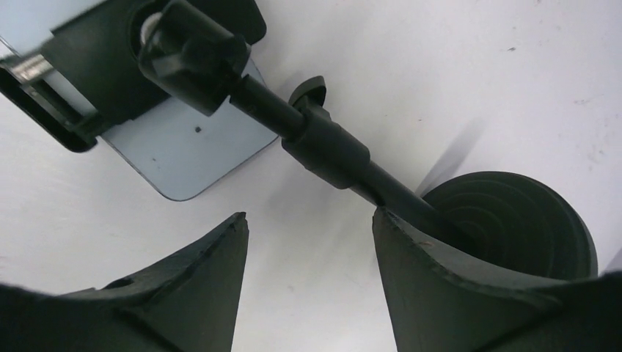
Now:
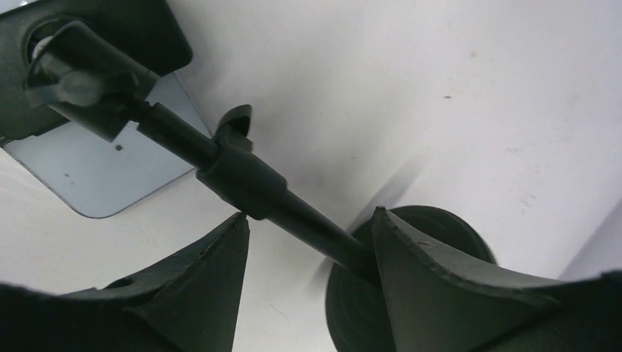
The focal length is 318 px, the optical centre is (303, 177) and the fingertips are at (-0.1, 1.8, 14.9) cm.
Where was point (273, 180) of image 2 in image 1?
[357, 149]
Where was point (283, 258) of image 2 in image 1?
[356, 228]
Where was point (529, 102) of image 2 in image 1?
[599, 46]
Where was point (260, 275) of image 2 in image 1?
[335, 244]
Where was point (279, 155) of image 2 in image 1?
[347, 124]
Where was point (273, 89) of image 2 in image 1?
[338, 58]
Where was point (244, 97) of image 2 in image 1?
[310, 70]
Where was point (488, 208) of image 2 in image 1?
[554, 168]
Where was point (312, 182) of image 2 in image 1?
[379, 149]
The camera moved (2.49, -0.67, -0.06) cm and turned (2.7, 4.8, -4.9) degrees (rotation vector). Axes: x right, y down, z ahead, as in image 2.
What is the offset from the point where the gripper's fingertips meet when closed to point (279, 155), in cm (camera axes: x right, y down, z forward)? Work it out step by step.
Same point in image 1: (347, 124)
Lens distortion: small
With the camera's turn undone = (347, 124) rotated by (-2.7, -4.8, 4.9) degrees = (324, 142)
Shift in x = 324 - 279 = 45 px
Pixels from centre = 324 - 303 = 21 px
Depth = (focal length * move right - pixels from centre * move ahead) / shift = (318 * 2.49 - 21 * (-0.06)) / 45 = (791.82 - (-1.26)) / 45 = 793.08 / 45 = 17.6 cm
Right of the camera = (x - centre x) * depth / focal length = (279 - 303) * 17.6 / 318 = -1.3 cm
Down from the camera = (y - centre y) * depth / focal length = (155 - 177) * 17.6 / 318 = -1.2 cm
From the fingertips = (right, down, depth) - fingertips = (-1.3, -1.2, 17.6) - (-0.1, 1.8, 14.9) = (-1.2, -3.0, 2.7) cm
Would closing now pinch that exact spot? no
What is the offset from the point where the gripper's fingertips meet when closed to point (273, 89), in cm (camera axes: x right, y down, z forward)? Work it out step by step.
Same point in image 1: (338, 58)
Lens distortion: small
With the camera's turn undone = (338, 58) rotated by (-2.7, -4.8, 4.9) degrees = (320, 78)
Shift in x = 320 - 273 = 47 px
Pixels from centre = 320 - 303 = 17 px
Depth = (focal length * move right - pixels from centre * move ahead) / shift = (318 * 2.49 - 17 * (-0.06)) / 47 = (791.82 - (-1.02)) / 47 = 792.84 / 47 = 16.9 cm
Right of the camera = (x - centre x) * depth / focal length = (273 - 303) * 16.9 / 318 = -1.6 cm
Down from the camera = (y - centre y) * depth / focal length = (89 - 177) * 16.9 / 318 = -4.7 cm
From the fingertips = (right, down, depth) - fingertips = (-1.6, -4.7, 16.9) - (-0.1, 1.8, 14.9) = (-1.5, -6.5, 2.0) cm
Would closing now pinch that exact spot? no
